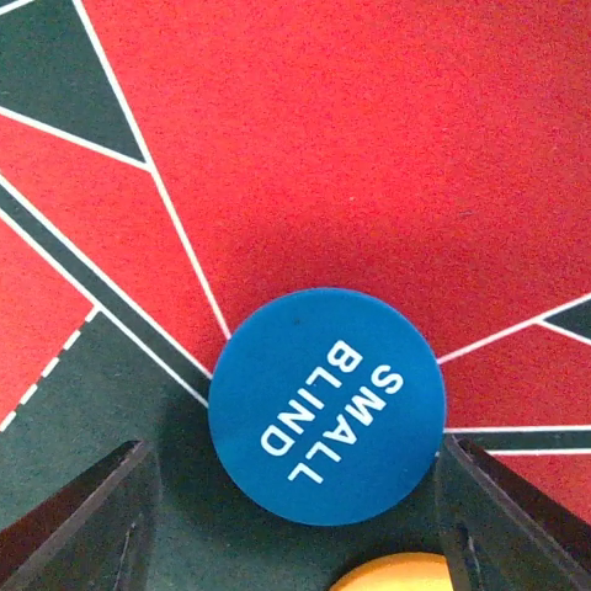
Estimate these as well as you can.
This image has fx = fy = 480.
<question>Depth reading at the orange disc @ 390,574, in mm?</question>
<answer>100 millimeters</answer>
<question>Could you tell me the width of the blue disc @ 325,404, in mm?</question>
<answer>47 millimeters</answer>
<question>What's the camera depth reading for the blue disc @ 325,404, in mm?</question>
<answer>97 millimeters</answer>
